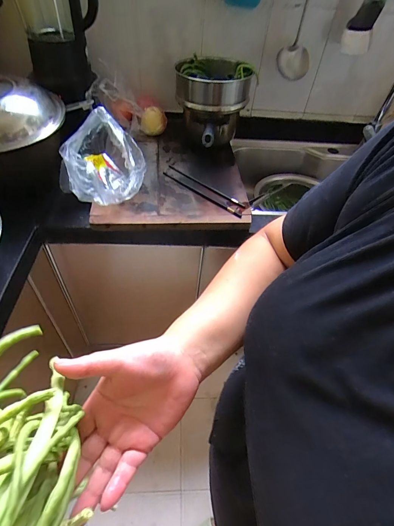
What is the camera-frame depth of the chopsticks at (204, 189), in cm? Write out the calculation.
Edges: (166, 170), (242, 211)
True size across the line of sight: about 23.1 cm
Apparent size = sqrt((242 - 166)^2 + (211 - 170)^2) = 86 px
Focal length: about 290 px
Distance from the camera = focal length * true size / apparent size = 290 * 23.1 / 86 = 77.9 cm
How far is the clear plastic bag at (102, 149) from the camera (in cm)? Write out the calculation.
Edges: (102, 106), (102, 206)
True size across the line of sight: about 23.7 cm
Apparent size = 206 - 106 = 100 px
Distance from the camera = focal length * true size / apparent size = 290 * 23.7 / 100 = 68.7 cm
